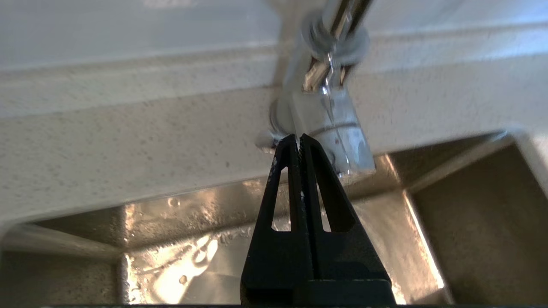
The distance between the lens and the surface at (262, 168) is 27 centimeters.
The surface at (484, 254) lies at roughly 38 centimeters from the camera.
The distance of the surface at (484, 254) from the surface at (80, 225) is about 50 centimeters.
